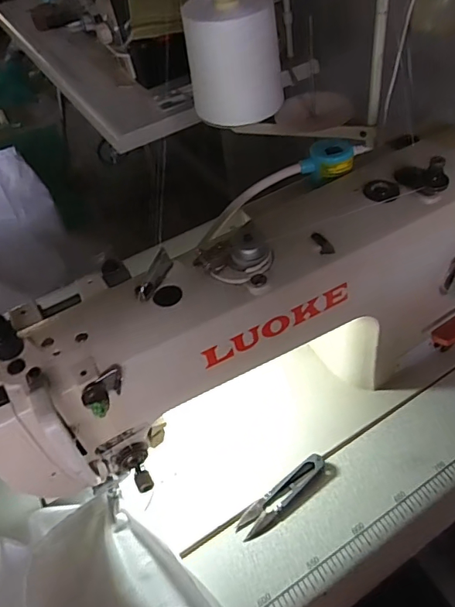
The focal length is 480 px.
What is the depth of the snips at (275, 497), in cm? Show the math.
Endpoints: (238, 532), (324, 458)
Real size ≈ 10.8 cm
Apparent size = sqrt((324 - 238)^2 + (532 - 458)^2) = 113 px
Distance = focal length * real size / apparent size = 480 * 10.8 / 113 = 45.9 cm
